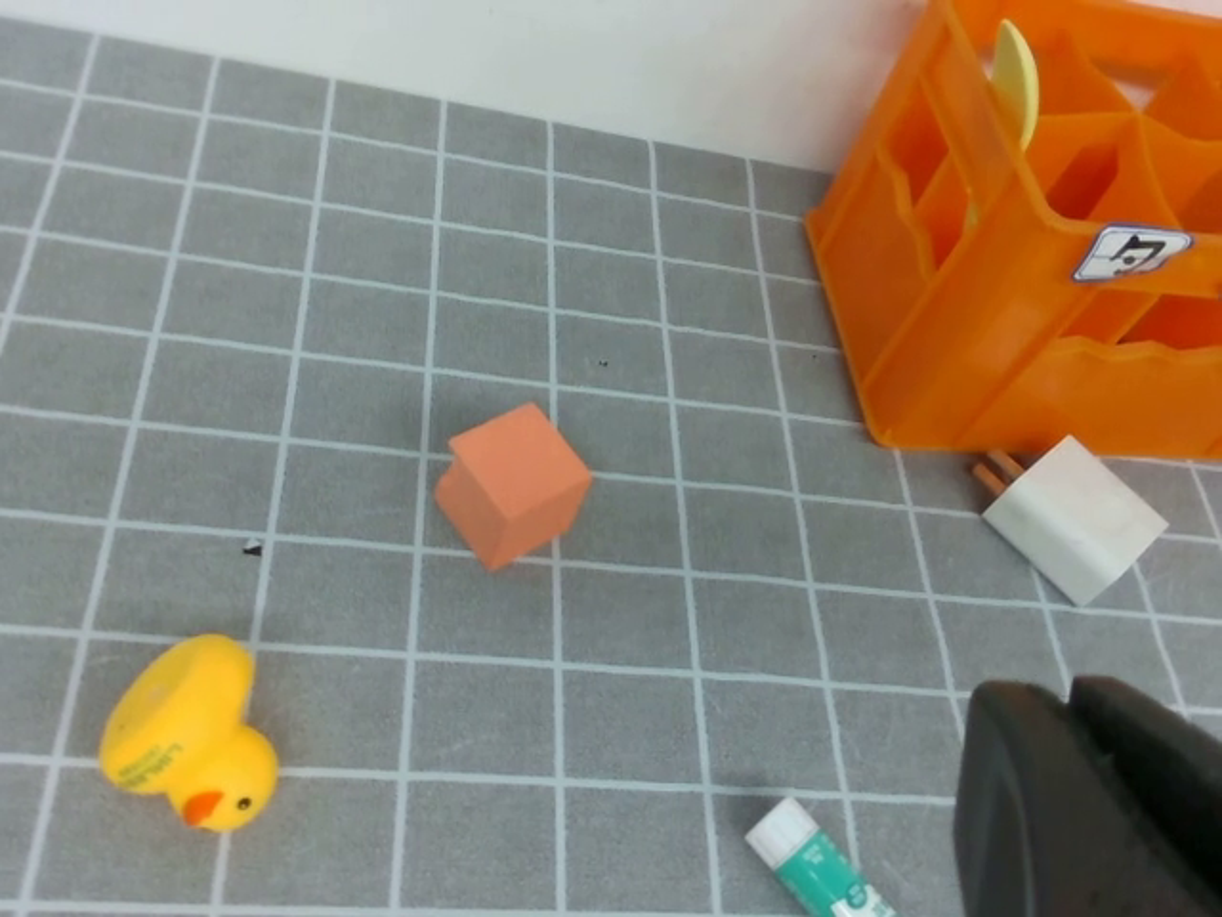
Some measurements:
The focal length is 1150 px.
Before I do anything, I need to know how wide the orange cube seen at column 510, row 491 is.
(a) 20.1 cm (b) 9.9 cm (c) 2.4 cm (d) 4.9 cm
d
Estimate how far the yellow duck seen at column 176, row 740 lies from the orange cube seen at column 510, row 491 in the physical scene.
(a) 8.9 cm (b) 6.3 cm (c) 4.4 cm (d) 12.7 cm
d
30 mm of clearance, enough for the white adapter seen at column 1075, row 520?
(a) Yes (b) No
b
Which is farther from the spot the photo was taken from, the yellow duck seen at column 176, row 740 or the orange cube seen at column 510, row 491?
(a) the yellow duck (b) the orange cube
b
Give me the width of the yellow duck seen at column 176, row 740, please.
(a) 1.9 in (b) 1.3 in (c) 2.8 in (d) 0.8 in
a
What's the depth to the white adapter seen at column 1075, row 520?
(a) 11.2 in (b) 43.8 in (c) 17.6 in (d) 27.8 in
c
